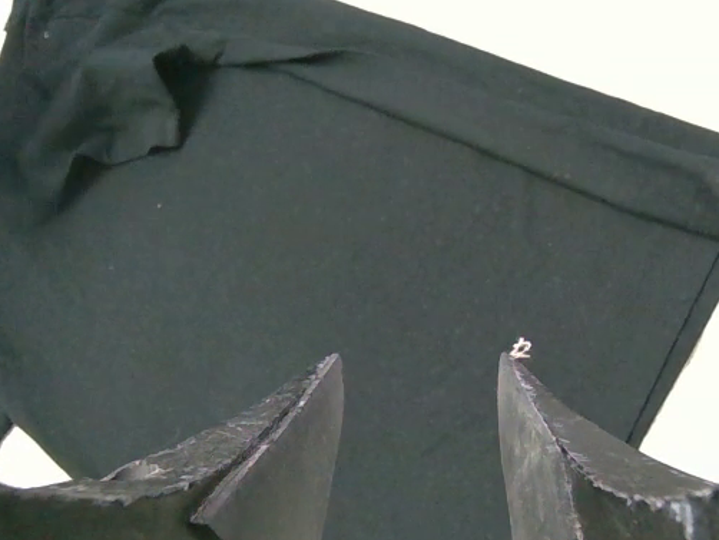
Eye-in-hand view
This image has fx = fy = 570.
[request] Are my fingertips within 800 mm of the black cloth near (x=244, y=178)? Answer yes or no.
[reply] yes
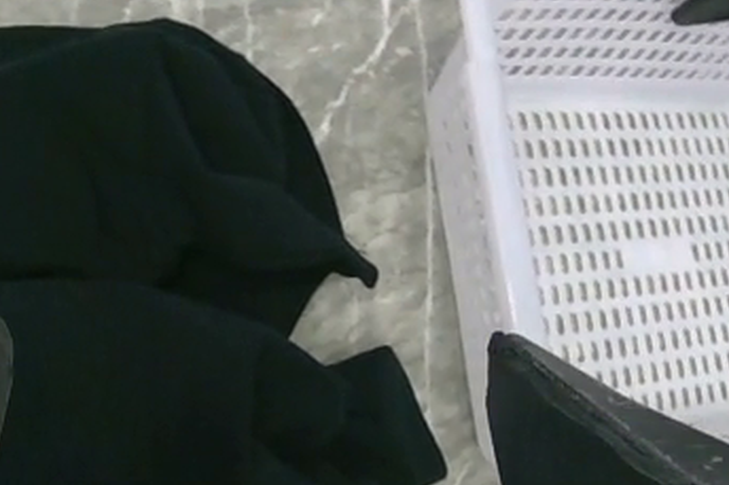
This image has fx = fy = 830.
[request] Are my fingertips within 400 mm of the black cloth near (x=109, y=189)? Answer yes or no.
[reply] yes
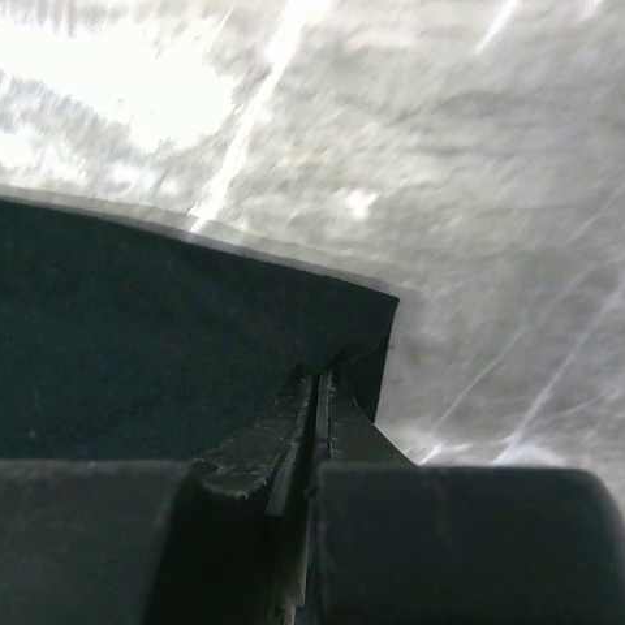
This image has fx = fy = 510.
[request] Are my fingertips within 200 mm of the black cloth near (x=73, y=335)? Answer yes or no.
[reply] yes
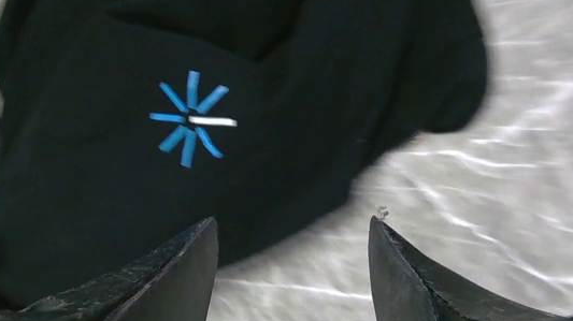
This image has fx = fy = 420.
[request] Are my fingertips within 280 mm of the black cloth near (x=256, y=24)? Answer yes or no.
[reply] yes
